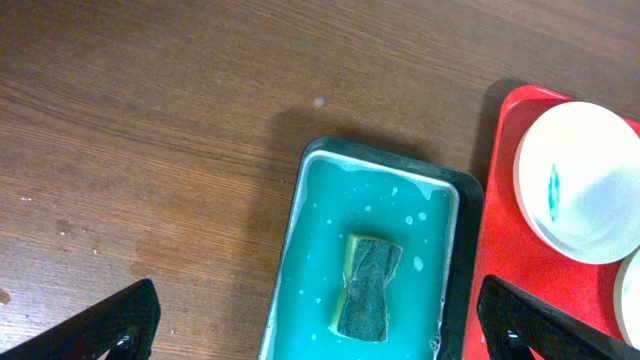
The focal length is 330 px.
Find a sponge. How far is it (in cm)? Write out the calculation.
Pixel: (368, 286)
Endpoints: (357, 339), (376, 238)
Size in the image = √((376 - 357)² + (339 - 238)²) = 103 px
Real size ≈ 9.5 cm
Depth = focal length · real size / size in the image = 330 · 9.5 / 103 = 30.4 cm
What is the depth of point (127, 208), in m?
0.30
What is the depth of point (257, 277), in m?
0.31
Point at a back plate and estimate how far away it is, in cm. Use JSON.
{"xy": [580, 179], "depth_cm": 39.3}
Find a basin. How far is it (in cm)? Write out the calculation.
Pixel: (310, 259)
Endpoints: (284, 246), (470, 286)
Size in the image = √((470 - 284)² + (286 - 246)²) = 190 px
Real size ≈ 19.2 cm
Depth = focal length · real size / size in the image = 330 · 19.2 / 190 = 33.3 cm
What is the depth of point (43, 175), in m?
0.29
